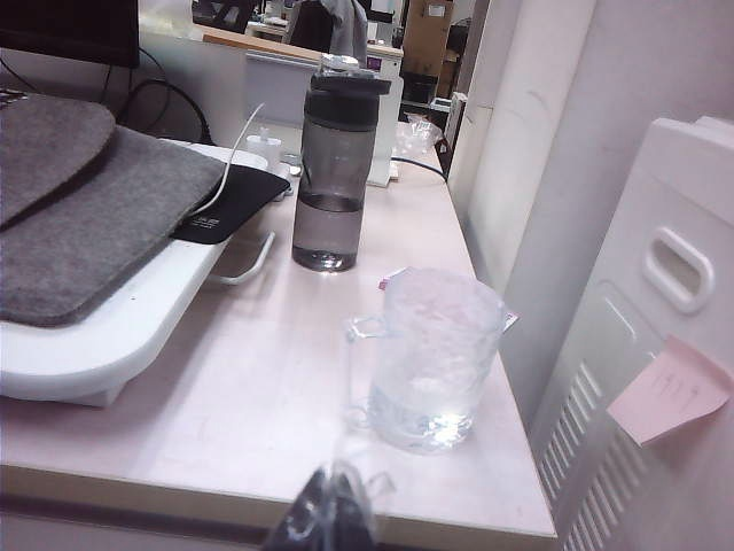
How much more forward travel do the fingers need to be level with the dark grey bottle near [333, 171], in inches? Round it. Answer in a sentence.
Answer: The remaining forward travel before the fingers are even with the dark grey bottle near [333, 171] is 16 in.
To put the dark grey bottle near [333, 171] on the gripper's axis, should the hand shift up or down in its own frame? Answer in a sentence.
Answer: For pointing at the dark grey bottle near [333, 171], the required vertical shift in the tool frame is down.
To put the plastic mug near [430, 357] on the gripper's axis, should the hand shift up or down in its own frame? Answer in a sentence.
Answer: For pointing at the plastic mug near [430, 357], the required vertical shift in the gripper's frame is down.
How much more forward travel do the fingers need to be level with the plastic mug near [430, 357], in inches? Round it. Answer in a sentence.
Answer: The remaining forward travel before the fingers are even with the plastic mug near [430, 357] is 7 in.
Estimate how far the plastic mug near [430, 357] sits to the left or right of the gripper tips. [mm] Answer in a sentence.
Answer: Relative to the jaws, the side-to-side position of the plastic mug near [430, 357] is 40 mm to the right.
